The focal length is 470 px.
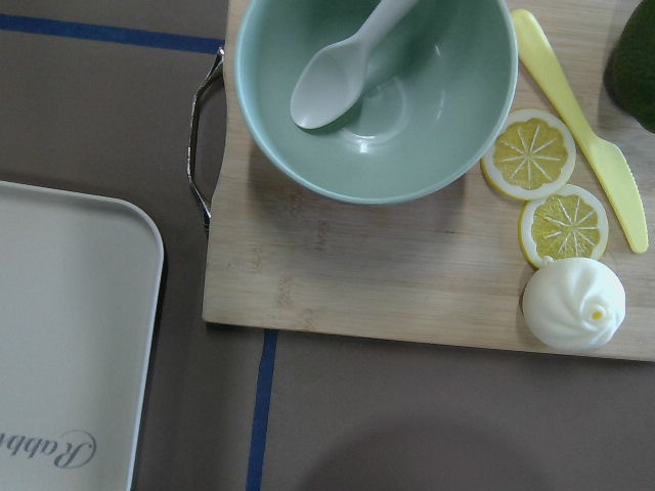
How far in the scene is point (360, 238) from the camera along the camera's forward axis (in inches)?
11.95

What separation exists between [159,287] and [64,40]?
6.75 inches

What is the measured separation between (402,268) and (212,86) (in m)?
0.171

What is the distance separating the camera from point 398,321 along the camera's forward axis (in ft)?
1.008

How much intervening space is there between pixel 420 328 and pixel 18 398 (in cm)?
26.7

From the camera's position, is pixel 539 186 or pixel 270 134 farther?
pixel 539 186

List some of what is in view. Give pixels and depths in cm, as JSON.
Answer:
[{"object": "wooden board", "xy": [409, 277], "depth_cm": 30.6}, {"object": "green bowl", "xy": [374, 92], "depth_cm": 28.2}]

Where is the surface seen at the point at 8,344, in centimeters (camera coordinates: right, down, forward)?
(-20.9, 6.6, 30.9)

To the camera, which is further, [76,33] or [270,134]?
[76,33]

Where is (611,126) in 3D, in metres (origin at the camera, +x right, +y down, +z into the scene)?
(0.184, -0.077, 0.308)

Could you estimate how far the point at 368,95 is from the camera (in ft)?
0.925

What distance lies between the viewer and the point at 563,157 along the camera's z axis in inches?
11.97

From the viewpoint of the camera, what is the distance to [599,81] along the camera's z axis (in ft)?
1.005

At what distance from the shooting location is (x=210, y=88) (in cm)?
30.7

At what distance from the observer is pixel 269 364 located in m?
0.313

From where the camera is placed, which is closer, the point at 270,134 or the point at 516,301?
the point at 270,134

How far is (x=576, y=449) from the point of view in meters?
0.319

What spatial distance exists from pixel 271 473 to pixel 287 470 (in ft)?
0.034
